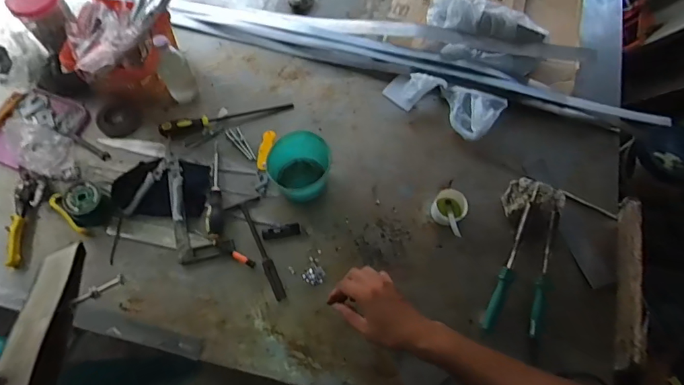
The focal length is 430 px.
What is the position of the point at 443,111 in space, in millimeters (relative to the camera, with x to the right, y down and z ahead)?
(243, -195, 1038)

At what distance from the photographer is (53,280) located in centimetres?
39.1

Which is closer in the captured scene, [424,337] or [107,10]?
[424,337]

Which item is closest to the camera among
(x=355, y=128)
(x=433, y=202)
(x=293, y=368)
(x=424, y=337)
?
(x=424, y=337)

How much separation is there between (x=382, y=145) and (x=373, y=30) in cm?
31.5

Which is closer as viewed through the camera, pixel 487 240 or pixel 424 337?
pixel 424 337

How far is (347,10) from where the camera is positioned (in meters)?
1.152

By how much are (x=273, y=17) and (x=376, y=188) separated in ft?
1.705

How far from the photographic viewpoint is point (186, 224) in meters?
0.899

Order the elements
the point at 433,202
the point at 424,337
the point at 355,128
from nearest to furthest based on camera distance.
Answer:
1. the point at 424,337
2. the point at 433,202
3. the point at 355,128

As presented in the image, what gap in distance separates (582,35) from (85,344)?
1624 millimetres

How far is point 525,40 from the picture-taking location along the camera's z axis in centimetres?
104.4

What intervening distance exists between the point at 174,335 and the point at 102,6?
2.367 feet

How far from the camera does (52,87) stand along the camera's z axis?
100.8 cm

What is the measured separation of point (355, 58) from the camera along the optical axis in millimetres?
1089

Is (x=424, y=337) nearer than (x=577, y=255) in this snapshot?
Yes

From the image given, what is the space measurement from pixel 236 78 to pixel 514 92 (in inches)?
27.01

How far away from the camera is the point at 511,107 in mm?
1005

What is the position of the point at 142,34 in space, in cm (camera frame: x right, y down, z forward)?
(-42.4, -33.5, 91.9)

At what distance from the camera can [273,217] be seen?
3.011ft

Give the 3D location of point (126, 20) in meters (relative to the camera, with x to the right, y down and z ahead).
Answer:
(-0.473, -0.376, 0.949)

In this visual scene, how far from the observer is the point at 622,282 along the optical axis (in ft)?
2.788

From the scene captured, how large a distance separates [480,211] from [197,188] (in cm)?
60.9
